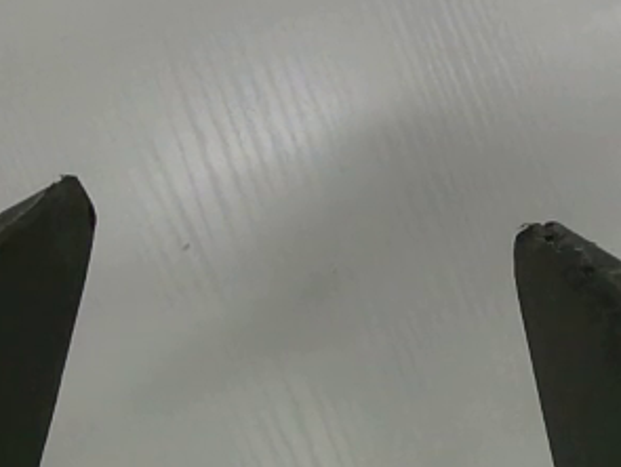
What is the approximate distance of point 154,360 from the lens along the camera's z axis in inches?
11.43

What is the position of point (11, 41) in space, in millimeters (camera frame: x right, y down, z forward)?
(-104, -67, 282)

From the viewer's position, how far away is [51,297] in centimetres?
13.8

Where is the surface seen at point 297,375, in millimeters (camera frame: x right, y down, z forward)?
(-4, 48, 288)

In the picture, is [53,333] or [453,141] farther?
[453,141]

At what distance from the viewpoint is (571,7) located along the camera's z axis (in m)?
0.27

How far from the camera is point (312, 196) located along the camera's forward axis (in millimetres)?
282

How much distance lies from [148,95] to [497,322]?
0.14 meters

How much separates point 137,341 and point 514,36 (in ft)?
0.54

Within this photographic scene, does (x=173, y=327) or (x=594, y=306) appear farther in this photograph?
(x=173, y=327)

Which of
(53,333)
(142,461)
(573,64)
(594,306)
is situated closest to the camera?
(594,306)

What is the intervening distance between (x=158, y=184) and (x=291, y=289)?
0.06 meters

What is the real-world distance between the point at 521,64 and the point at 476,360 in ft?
0.33

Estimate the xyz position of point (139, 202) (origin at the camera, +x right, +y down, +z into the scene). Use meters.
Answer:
(-0.058, -0.011, 0.285)

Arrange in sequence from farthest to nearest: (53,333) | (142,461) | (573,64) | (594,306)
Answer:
(142,461), (573,64), (53,333), (594,306)

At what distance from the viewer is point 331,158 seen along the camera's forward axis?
0.28 meters

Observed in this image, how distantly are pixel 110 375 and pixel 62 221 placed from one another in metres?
0.16

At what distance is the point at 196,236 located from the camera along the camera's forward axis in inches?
11.23

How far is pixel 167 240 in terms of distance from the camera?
0.938 feet

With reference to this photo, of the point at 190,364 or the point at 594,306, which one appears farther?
the point at 190,364

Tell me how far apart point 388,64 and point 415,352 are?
98 mm

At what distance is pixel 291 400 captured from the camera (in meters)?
0.29

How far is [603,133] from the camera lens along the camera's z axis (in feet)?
0.90
